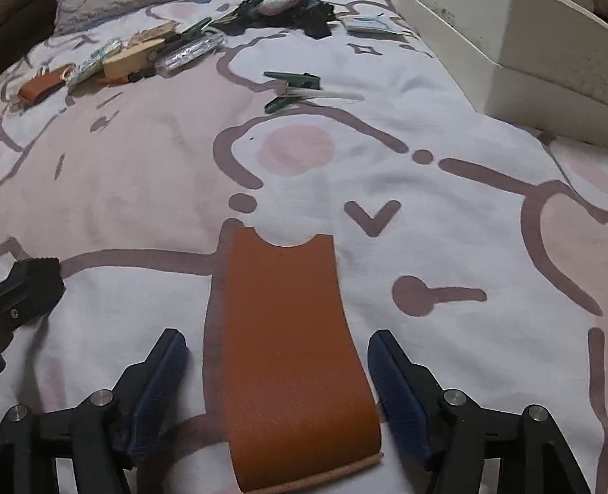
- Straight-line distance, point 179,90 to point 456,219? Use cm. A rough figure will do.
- Roughly 24 cm.
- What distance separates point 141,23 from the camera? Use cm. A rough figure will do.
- Roughly 41 cm.
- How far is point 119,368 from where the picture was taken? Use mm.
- Roughly 107 mm.
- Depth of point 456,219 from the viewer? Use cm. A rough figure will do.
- Roughly 14 cm.
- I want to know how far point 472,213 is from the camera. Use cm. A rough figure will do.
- Roughly 14 cm.
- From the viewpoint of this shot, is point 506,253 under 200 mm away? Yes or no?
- Yes.
